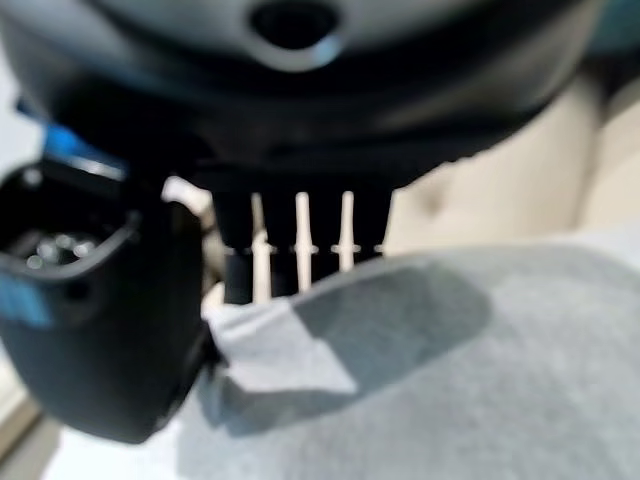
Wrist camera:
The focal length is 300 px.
camera to the spot at (190, 403) distance pls
Measure in mm.
Answer: 97
Estimate the distance that separates the spot at (190, 403) and the spot at (515, 130). Measure in mm.
Answer: 114
Work out how far the spot at (148, 380) is from the camera's viewpoint. Measure in mm.
Answer: 65
What is the depth value of the spot at (416, 463)? Measure in mm.
Answer: 76
how far is it the spot at (148, 380) to the spot at (416, 463)
Measure in mm.
Answer: 67
camera to the spot at (619, 412) distance pls
Measure in mm.
Answer: 73
Along the viewing direction, how far away is the spot at (515, 130)? Measure in mm.
Answer: 61
What is the distance between the camera and the spot at (414, 342)? Measure in mm.
Answer: 94
